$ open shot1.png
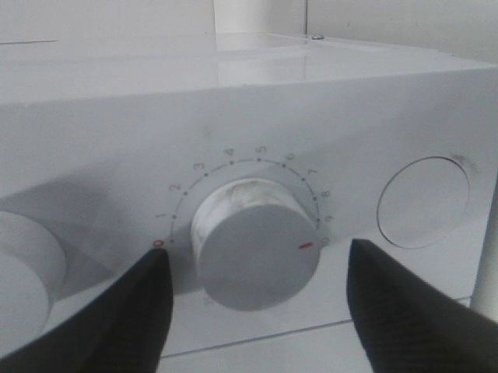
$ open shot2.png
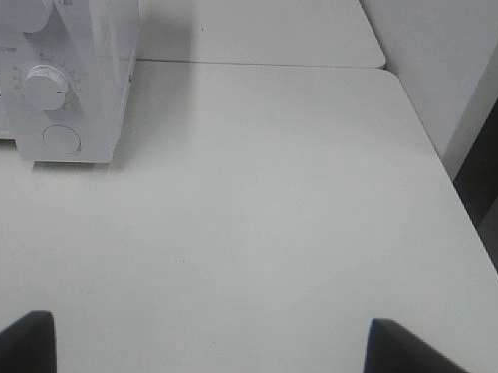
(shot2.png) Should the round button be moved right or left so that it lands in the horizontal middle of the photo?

right

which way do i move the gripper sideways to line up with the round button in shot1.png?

right

